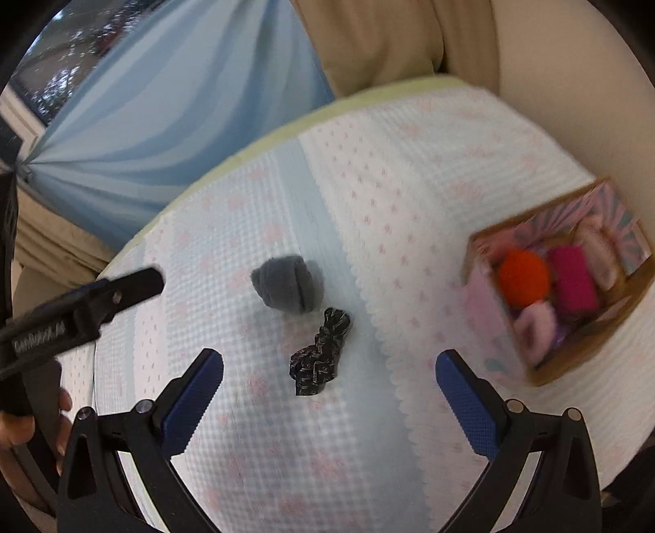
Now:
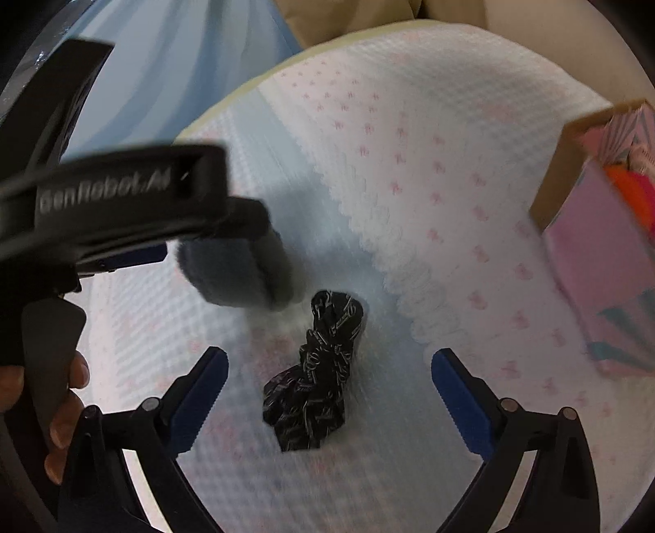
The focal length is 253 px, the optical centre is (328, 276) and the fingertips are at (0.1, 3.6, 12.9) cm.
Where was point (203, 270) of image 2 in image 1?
[269, 289]
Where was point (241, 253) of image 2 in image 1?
[291, 284]
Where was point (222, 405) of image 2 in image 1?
[259, 368]
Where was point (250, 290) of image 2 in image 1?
[293, 302]
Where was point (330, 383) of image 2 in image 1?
[328, 355]
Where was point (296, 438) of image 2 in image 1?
[306, 385]
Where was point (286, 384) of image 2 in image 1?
[305, 353]
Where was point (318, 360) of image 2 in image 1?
[324, 342]
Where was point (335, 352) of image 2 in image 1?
[333, 339]
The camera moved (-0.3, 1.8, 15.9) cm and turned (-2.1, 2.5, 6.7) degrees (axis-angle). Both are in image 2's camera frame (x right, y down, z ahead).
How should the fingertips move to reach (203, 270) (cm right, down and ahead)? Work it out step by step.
In image 1: (269, 289)
Lens distortion: too large to triangulate
Depth by eye ≈ 15.6 cm
Right of the camera ≈ -8.5 cm
Down from the camera ≈ -0.4 cm
From the fingertips = (right, down, depth) − fingertips = (-8.5, -0.4, 15.6) − (0.1, 3.6, 12.9) = (-8.6, -4.0, 2.7) cm
Between the fingers? no
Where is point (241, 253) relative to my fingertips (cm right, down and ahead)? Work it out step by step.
In image 1: (291, 284)
Lens distortion: too large to triangulate
Depth by eye ≈ 15.7 cm
Right of the camera ≈ -5.7 cm
Down from the camera ≈ -1.5 cm
From the fingertips = (right, down, depth) − fingertips = (-5.7, -1.5, 15.7) − (0.1, 3.6, 12.9) = (-5.8, -5.1, 2.8) cm
Between the fingers? no
